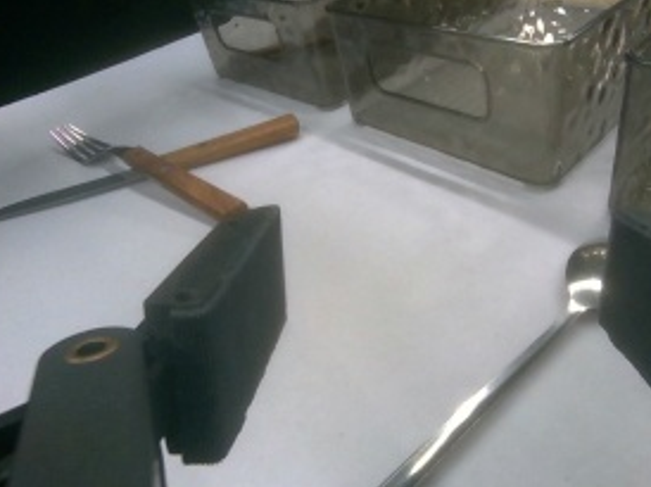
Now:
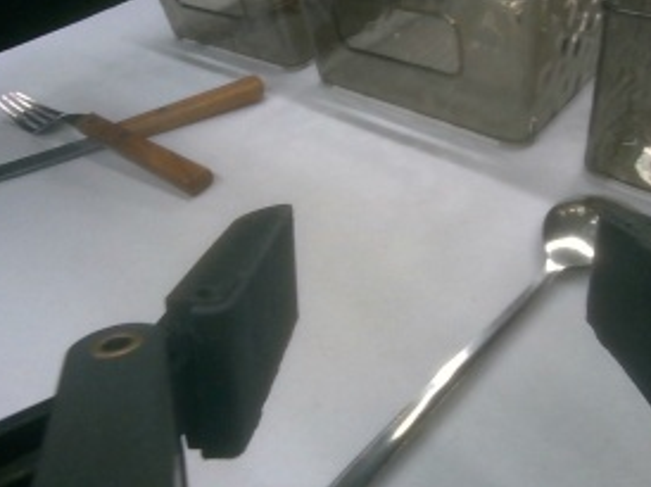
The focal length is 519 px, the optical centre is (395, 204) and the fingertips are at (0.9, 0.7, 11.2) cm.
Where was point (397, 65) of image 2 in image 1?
[427, 108]
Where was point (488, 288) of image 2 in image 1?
[510, 326]
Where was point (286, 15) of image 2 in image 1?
[322, 58]
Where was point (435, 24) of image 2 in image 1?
[465, 70]
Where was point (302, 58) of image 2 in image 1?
[337, 99]
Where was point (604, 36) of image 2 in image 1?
[627, 87]
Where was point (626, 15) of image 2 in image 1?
[648, 67]
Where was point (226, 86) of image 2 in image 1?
[264, 124]
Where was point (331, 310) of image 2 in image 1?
[356, 342]
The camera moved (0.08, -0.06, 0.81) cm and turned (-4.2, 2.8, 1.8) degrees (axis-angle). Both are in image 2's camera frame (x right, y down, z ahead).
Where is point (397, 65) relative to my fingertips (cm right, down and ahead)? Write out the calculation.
Match in image 1: (427, 108)
Lens distortion: small
With the camera's turn undone = (427, 108) rotated by (4.2, -2.8, -1.8) degrees = (398, 68)
Parallax in y = 68 - 65 = 3 px, too small to triangulate
Depth: about 27.3 cm
Right of the camera = (x - centre x) * depth / focal length = (397 - 395) * 27.3 / 519 = 0.1 cm
Down from the camera = (y - centre y) * depth / focal length = (65 - 204) * 27.3 / 519 = -7.3 cm
From the fingertips = (right, down, depth) - fingertips = (0.1, -7.3, 27.3) - (0.9, 0.7, 11.2) = (-0.8, -8.0, 16.1) cm
Between the fingers? no
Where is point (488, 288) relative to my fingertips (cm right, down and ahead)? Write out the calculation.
Match in image 1: (510, 326)
Lens distortion: small
With the camera's turn undone = (510, 326) rotated by (4.2, -2.8, -1.8) degrees = (485, 282)
Parallax in y = 282 - 288 = -6 px, too small to triangulate
Depth: about 19.6 cm
Right of the camera = (x - centre x) * depth / focal length = (488 - 395) * 19.6 / 519 = 3.5 cm
Down from the camera = (y - centre y) * depth / focal length = (288 - 204) * 19.6 / 519 = 3.2 cm
From the fingertips = (right, down, depth) - fingertips = (3.5, 3.2, 19.6) - (0.9, 0.7, 11.2) = (2.6, 2.5, 8.4) cm
Between the fingers? no
